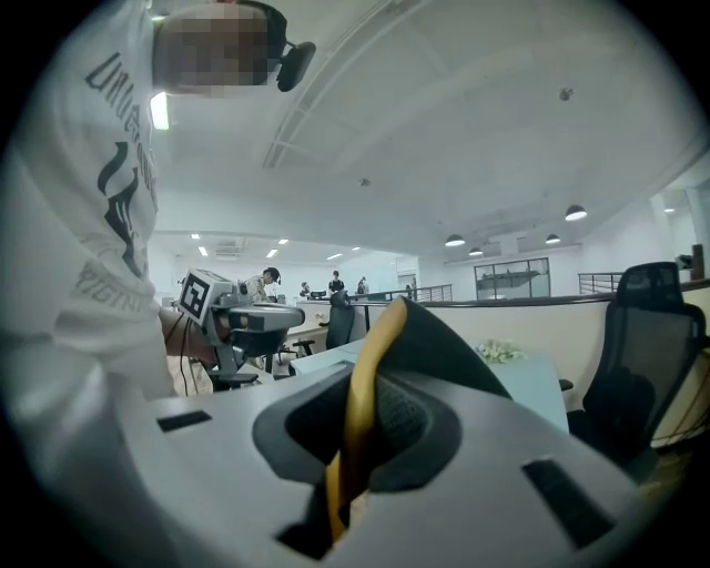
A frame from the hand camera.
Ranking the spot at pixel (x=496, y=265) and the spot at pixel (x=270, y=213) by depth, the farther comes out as the spot at pixel (x=496, y=265).
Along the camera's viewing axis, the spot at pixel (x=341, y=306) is 1.6 metres out.
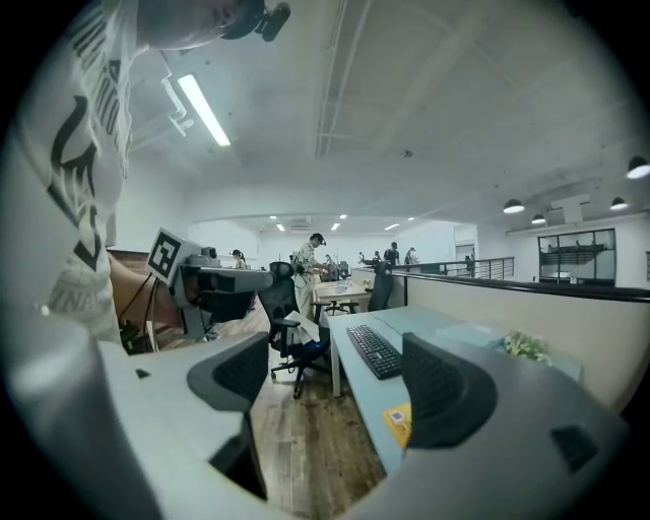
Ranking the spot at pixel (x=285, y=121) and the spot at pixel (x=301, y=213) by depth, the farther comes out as the spot at pixel (x=301, y=213).
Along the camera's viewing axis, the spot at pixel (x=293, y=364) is 1.3 metres out.
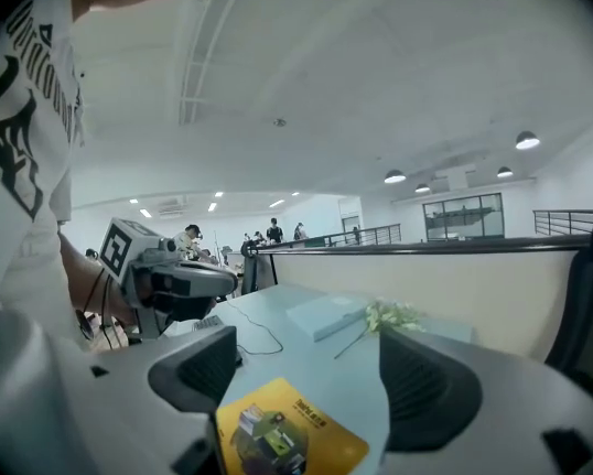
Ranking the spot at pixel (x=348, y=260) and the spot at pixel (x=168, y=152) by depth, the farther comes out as the spot at pixel (x=168, y=152).
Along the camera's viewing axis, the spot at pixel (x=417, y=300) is 0.5 metres out.
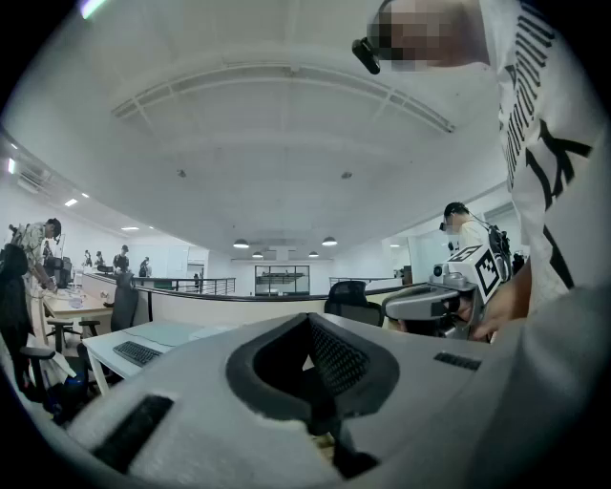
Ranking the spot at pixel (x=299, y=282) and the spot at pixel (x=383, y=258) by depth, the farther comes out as the spot at pixel (x=299, y=282).
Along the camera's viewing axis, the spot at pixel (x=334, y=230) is 6.1 metres out.
